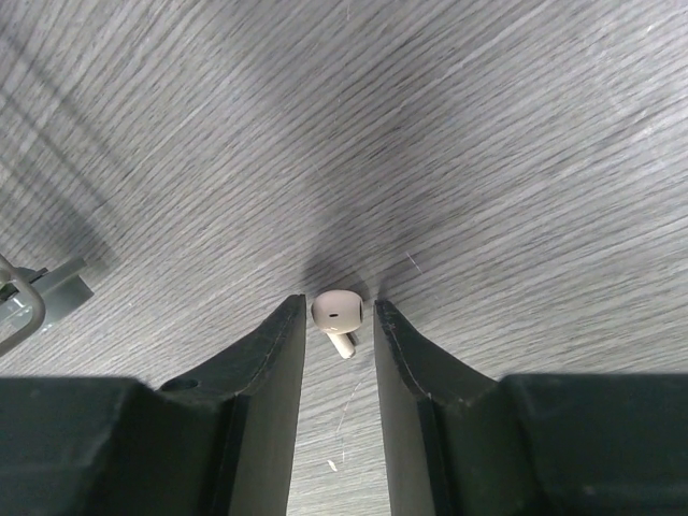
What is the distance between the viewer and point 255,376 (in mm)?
78

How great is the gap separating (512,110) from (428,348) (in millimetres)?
65

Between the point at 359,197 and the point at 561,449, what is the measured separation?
106mm

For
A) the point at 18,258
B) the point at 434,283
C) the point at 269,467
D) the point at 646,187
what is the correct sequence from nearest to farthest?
the point at 269,467, the point at 646,187, the point at 434,283, the point at 18,258

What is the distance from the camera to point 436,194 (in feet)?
0.407

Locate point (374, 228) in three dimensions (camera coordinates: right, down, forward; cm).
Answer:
(0.9, -0.9, 13.4)

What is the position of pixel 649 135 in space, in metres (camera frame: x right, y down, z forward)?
(0.076, -0.030, 0.104)

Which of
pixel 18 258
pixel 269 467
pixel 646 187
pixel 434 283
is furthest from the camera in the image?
pixel 18 258

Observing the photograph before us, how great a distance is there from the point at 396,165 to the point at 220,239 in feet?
0.227

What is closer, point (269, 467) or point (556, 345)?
point (269, 467)

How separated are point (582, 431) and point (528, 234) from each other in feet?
0.332

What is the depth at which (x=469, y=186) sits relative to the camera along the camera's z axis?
4.74 inches

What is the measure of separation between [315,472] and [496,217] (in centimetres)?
16.1

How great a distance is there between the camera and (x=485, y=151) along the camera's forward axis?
115 mm

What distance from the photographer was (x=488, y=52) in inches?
4.04

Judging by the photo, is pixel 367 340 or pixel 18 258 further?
pixel 18 258

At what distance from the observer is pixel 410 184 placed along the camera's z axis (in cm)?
12.4

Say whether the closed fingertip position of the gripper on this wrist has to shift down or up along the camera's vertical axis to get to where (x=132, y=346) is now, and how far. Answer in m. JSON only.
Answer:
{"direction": "down", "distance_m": 0.024}

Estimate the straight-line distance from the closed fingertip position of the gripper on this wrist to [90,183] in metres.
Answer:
0.101

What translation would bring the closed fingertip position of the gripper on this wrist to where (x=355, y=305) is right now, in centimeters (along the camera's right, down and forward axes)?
(0.6, -0.1, -0.3)

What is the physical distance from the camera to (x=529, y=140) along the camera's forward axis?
11.1cm

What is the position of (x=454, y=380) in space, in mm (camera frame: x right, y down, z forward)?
(20, 22, 76)

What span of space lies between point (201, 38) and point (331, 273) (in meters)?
0.082

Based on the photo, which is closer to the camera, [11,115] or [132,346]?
[11,115]

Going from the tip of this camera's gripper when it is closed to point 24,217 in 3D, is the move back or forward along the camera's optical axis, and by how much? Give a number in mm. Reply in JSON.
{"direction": "forward", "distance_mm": 20}

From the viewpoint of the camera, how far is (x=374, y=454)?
193 millimetres

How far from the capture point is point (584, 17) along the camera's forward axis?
0.311ft
